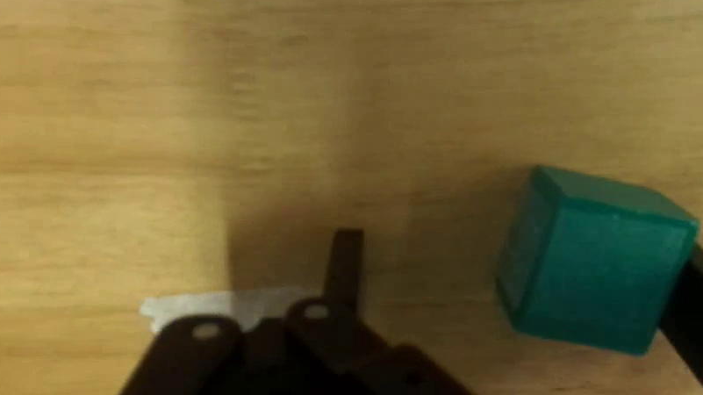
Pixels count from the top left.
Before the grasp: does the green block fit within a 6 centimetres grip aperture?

Yes

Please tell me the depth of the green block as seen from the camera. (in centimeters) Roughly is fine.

About 14 centimetres

